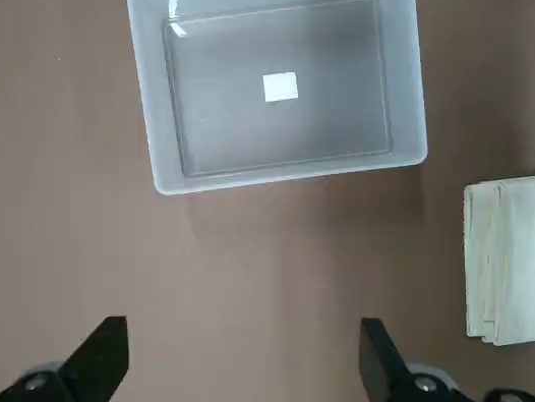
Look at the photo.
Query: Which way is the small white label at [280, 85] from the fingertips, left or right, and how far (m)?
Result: Maybe 0.019 m to the right.
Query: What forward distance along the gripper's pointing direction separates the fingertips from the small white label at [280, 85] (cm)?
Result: Approximately 42.0 cm.
